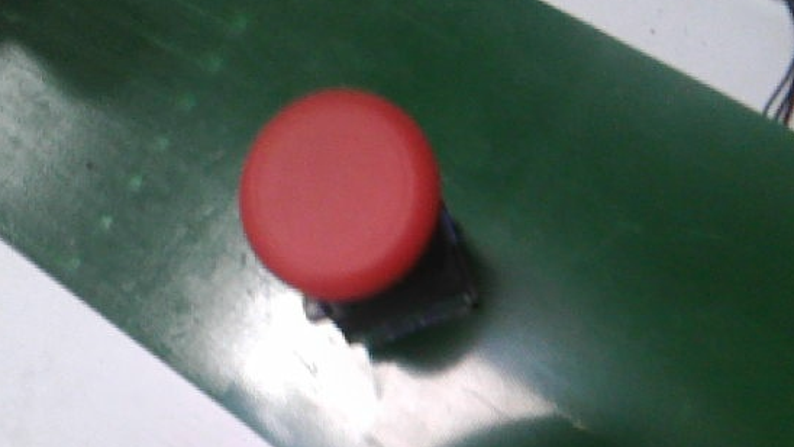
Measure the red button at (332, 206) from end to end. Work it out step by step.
Physical span ≈ 3.5 cm
Edges: (287, 282), (394, 104)
Apparent span = √((394 - 287)² + (282 - 104)²) = 208 px
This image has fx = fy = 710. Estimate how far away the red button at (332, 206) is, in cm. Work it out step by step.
Distance from the camera = focal length · physical span / apparent span = 710 · 3.5 / 208 = 11.9 cm
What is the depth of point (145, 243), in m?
0.21
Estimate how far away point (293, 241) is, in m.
0.12
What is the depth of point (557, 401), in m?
0.19
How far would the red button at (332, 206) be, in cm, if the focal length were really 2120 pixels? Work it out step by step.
Distance from the camera = focal length · physical span / apparent span = 2120 · 3.5 / 208 = 35.7 cm
